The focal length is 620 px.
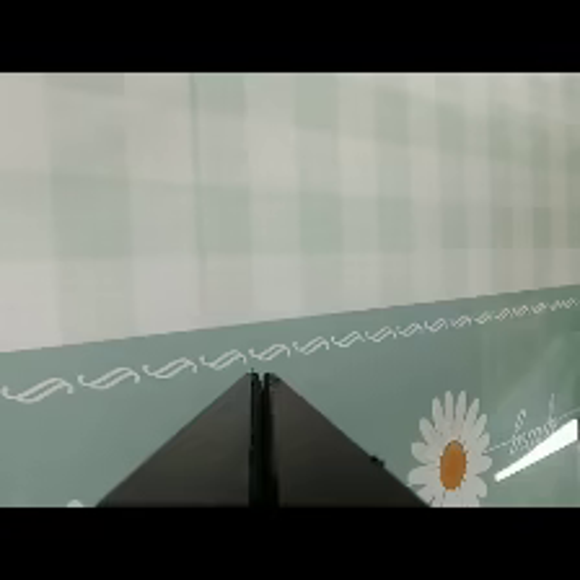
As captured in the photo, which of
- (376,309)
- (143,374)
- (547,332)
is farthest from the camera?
(547,332)

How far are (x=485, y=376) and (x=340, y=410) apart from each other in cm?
18.2

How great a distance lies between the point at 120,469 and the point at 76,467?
2.3 centimetres

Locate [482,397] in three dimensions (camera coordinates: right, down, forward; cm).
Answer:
(17.8, 8.2, 52.2)

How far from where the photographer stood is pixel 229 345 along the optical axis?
1.128 ft

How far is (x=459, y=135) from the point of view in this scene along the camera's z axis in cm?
49.8

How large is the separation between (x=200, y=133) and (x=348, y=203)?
12.0 centimetres

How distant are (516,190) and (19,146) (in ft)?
1.45

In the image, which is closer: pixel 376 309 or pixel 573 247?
pixel 376 309

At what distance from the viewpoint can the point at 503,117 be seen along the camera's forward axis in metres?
0.54

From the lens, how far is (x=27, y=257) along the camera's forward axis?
0.888 ft

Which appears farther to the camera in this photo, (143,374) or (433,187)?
(433,187)

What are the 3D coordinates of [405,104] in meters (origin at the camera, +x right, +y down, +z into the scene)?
(0.098, -0.142, 0.451)

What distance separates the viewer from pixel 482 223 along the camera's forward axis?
52.1 cm

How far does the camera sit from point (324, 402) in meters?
0.40

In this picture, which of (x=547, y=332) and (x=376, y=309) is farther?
(x=547, y=332)

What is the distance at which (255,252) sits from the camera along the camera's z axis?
357 millimetres

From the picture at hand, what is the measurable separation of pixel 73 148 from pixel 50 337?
0.09 m

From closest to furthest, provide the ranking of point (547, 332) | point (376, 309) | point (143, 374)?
point (143, 374) → point (376, 309) → point (547, 332)

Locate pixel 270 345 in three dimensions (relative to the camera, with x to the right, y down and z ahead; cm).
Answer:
(0.0, 2.7, 36.4)

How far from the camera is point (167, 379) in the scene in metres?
0.32

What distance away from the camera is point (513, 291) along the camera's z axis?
558mm

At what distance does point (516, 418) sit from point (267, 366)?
0.31 metres
